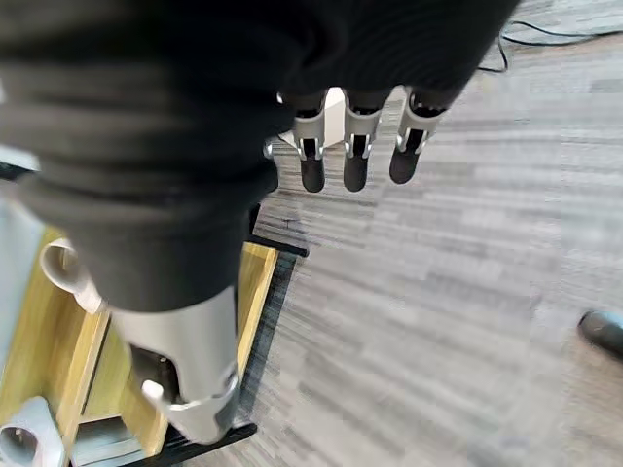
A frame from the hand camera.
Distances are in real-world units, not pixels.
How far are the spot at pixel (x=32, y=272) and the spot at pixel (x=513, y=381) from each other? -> 94.6 centimetres.
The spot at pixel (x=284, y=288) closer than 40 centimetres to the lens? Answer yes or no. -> No.
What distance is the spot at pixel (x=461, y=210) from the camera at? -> 64.3 centimetres.
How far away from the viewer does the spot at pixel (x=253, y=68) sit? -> 5.4 centimetres.
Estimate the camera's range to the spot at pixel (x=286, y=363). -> 84.3 centimetres.
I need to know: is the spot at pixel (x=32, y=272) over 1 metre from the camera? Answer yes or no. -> No.
